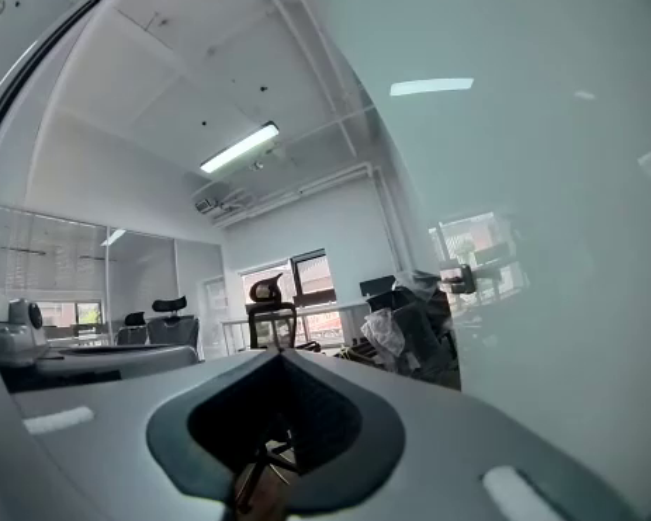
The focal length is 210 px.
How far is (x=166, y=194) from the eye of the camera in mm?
3066

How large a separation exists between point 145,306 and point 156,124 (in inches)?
108.83

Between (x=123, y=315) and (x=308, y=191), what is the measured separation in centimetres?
361.8

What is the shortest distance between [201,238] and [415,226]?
3934 millimetres

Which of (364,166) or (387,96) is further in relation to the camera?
(364,166)

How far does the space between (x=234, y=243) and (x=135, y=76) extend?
3.60 meters

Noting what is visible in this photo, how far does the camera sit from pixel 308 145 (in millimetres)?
3665

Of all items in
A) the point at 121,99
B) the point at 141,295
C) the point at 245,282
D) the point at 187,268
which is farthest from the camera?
the point at 245,282

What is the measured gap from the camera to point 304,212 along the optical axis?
13.101 ft

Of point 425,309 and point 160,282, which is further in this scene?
point 160,282

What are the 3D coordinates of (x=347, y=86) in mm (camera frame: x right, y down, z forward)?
(344, -2057, 2091)

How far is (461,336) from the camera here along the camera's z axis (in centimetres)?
58.9

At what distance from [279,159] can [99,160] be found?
3.20 m

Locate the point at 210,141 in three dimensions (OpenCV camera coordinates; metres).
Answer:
(-1.846, -1.973, 2.835)

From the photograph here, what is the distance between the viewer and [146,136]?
2218 mm

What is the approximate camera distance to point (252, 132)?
6.936ft

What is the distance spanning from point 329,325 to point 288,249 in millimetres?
1637

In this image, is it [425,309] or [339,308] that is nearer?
[425,309]

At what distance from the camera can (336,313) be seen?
150.95 inches

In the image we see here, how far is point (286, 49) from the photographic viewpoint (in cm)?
173.5

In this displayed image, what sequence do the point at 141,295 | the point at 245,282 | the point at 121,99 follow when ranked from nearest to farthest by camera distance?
the point at 121,99
the point at 141,295
the point at 245,282

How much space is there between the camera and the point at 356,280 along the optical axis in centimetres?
366.1

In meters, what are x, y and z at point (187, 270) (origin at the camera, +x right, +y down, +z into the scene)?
(-2.471, 0.213, 3.338)
